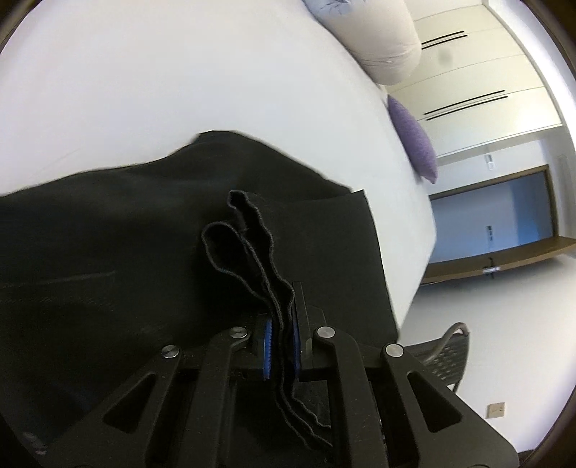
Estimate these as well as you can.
[request] Straight-line distance, the purple cushion at column 414, row 140 to the spot at column 394, row 117? Reply in plain English.
[reply] In the real scene, the purple cushion at column 414, row 140 and the spot at column 394, row 117 are separated by 0.153 m, point to point.
[request] From this vantage point, how far off is the spot at column 126, row 323? Reply in plain English.
[reply] Along the camera's viewing axis, the spot at column 126, row 323 is 0.101 m out.
[request] What's the length of the vector from the white bed at column 179, row 89 to the spot at column 169, row 91? Reply in plain English.
[reply] The 3D distance between the white bed at column 179, row 89 and the spot at column 169, row 91 comes to 0.013 m.
[request] How far off is the spot at column 394, row 117 from whoever took this picture? Reply in plain English.
[reply] The estimated depth of the spot at column 394, row 117 from the camera is 0.880 m.
